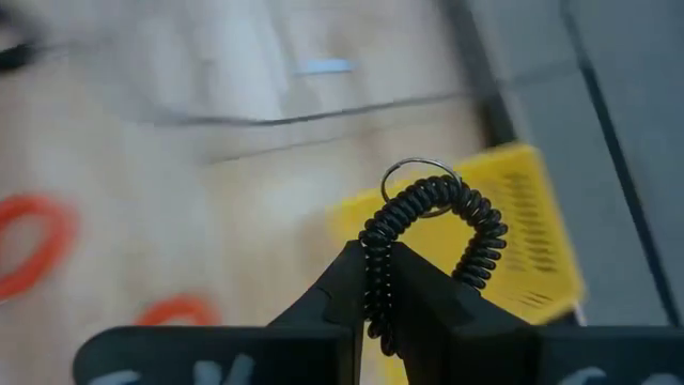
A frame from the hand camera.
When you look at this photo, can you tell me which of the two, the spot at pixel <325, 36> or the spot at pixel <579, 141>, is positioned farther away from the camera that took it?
the spot at pixel <579, 141>
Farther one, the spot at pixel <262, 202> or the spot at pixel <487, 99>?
the spot at pixel <487, 99>
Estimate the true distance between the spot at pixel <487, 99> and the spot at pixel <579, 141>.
146.2 centimeters
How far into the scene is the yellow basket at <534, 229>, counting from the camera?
24.6 centimeters
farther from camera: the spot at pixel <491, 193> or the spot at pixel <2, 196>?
the spot at pixel <491, 193>
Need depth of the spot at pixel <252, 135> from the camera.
24.1 centimeters
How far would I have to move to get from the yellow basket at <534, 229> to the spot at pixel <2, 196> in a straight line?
33.5 centimeters
